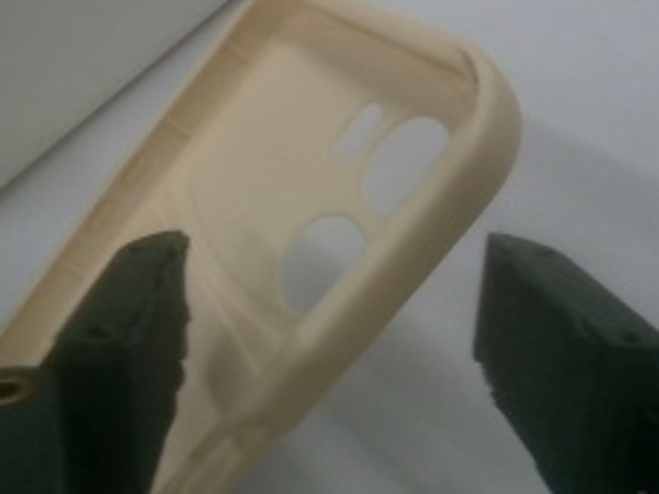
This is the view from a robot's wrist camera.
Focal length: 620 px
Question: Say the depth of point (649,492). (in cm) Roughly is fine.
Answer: The depth is 8 centimetres.

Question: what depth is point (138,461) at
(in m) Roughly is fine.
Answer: 0.07 metres, roughly.

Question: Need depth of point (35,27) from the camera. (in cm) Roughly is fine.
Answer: Estimated at 23 centimetres.

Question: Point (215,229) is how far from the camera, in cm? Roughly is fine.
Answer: Point (215,229) sits about 16 centimetres away.

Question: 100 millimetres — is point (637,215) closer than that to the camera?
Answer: nope

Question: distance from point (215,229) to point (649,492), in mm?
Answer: ~115 millimetres

